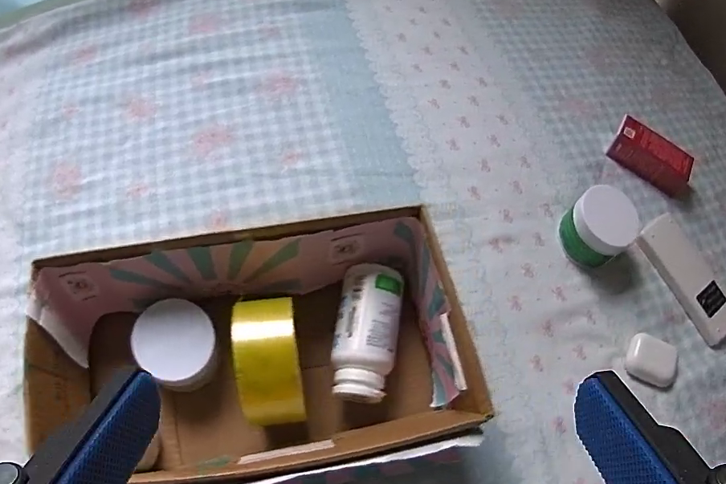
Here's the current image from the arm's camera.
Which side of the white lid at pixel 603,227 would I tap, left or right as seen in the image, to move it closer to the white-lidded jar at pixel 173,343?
Right.
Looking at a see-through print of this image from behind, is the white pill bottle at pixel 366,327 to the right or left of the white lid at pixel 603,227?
Right.
